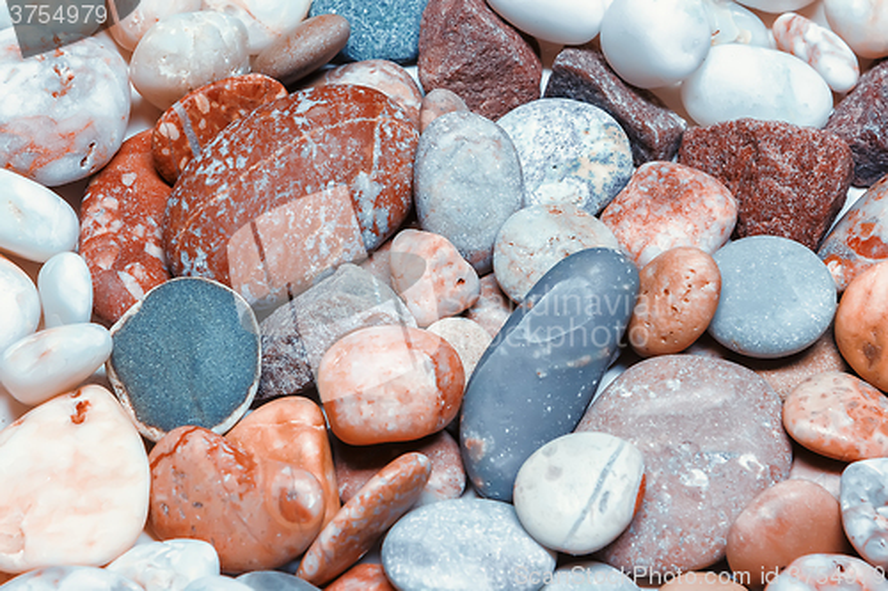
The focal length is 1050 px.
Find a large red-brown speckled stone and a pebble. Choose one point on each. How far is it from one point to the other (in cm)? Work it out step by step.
Large red-brown speckled stone: at (290, 176), depth ≈ 26.2 cm
Pebble: at (544, 366), depth ≈ 23.9 cm
Gap in the image plane ≈ 7.7 cm
Depth gap = 26.2 - 23.9 = 2.3 cm
Total distance = sqrt(gap in the image plane^2 + depth gap^2) = sqrt(7.7^2 + 2.3^2) = 8.0 cm
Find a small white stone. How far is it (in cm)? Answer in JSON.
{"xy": [757, 87], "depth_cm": 27.8}
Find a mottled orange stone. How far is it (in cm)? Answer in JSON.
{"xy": [231, 501], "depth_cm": 22.4}
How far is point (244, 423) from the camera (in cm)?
24.1
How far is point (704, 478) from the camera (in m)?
0.232
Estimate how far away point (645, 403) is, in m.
0.241
